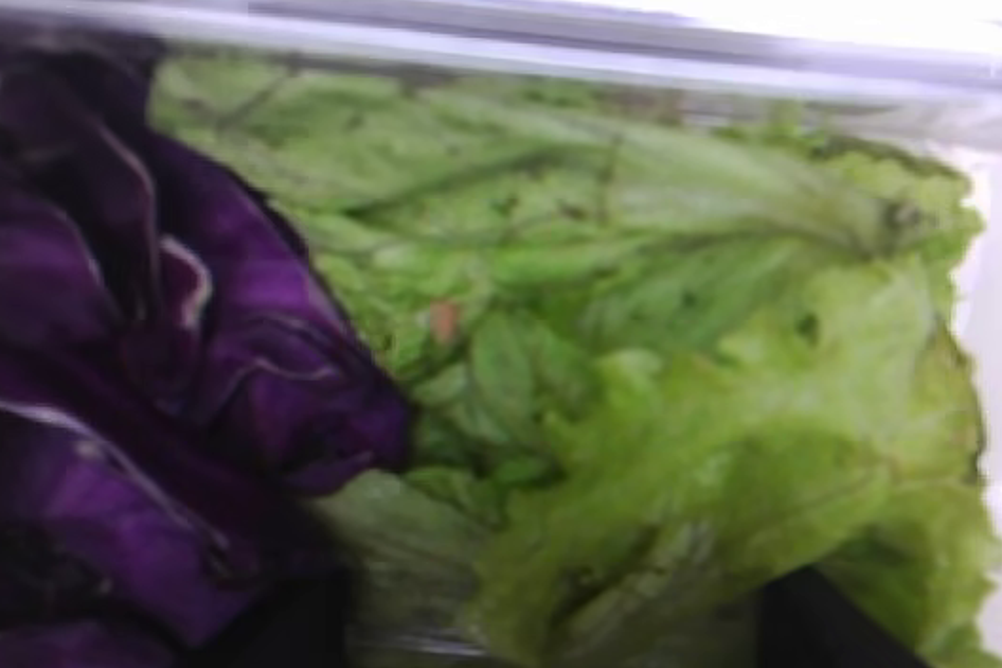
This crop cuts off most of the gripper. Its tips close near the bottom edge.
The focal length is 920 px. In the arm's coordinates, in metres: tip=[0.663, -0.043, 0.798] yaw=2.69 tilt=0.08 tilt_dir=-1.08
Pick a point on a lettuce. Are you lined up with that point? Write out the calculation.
Lettuce: pixel (703, 430)
Where the gripper would land: (555, 637)
Gap right in the image ≈ 0.014 m
Gap up in the image ≈ 0.037 m
Image right, in the arm's axes = (cos(yaw), sin(yaw)) = (cos(2.69), sin(2.69)) = (-0.900, 0.436)
Image up, in the arm's axes = (-sin(yaw), cos(yaw)) = (-0.436, -0.900)
Move = gap right × image right + gap up × image up = 0.014 × (-0.900, 0.436) + 0.037 × (-0.436, -0.900) = (-0.029, -0.027) m
Target = tip + move = (0.663, -0.043) + (-0.029, -0.027) = (0.634, -0.070) m
Length of the move = √((-0.029)² + (-0.027)²) = 0.040 m
Lined up (within 0.02 m)? 0.040 ≥ 0.02, so no
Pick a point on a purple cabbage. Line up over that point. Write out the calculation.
Purple cabbage: pixel (118, 430)
Where the gripper would land: (555, 637)
Gap right in the image ≈ -0.047 m
Gap up in the image ≈ 0.033 m
Image right, in the arm's axes = (cos(yaw), sin(yaw)) = (cos(2.69), sin(2.69)) = (-0.900, 0.436)
Image up, in the arm's axes = (-sin(yaw), cos(yaw)) = (-0.436, -0.900)
Move = gap right × image right + gap up × image up = -0.047 × (-0.900, 0.436) + 0.033 × (-0.436, -0.900) = (0.028, -0.050) m
Target = tip + move = (0.663, -0.043) + (0.028, -0.050) = (0.691, -0.093) m
Length of the move = √(0.028² + (-0.050)²) = 0.057 m
Already lined up (within 0.02 m)? 0.057 ≥ 0.02, so no
